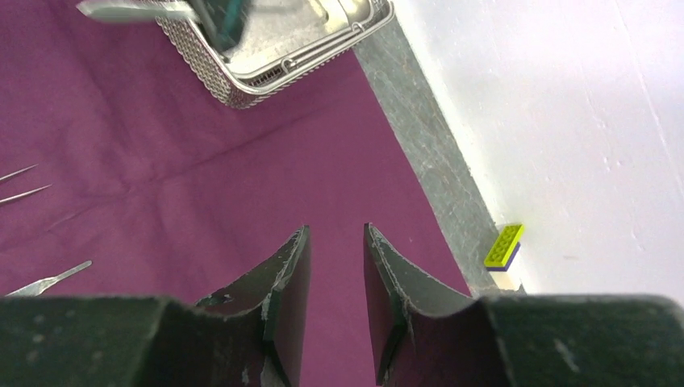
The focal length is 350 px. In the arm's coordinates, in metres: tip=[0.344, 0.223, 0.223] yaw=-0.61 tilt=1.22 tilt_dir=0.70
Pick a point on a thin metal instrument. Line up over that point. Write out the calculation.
Thin metal instrument: pixel (34, 286)
Where the gripper would land: (206, 258)
Gap right in the picture ≈ -0.117 m
Gap up in the picture ≈ -0.023 m
Picture right, in the arm's axes = (cos(yaw), sin(yaw)) = (cos(-0.61), sin(-0.61)) = (0.820, -0.573)
Picture up, in the arm's axes = (-sin(yaw), cos(yaw)) = (0.573, 0.820)
Move = gap right × picture right + gap up × picture up = -0.117 × (0.820, -0.573) + (-0.023) × (0.573, 0.820) = (-0.109, 0.048) m
Target = tip + move = (0.344, 0.223) + (-0.109, 0.048) = (0.235, 0.271) m
Length of the move = √((-0.109)² + 0.048²) = 0.119 m
Lined up to begin with (within 0.02 m)? 0.119 ≥ 0.02, so no
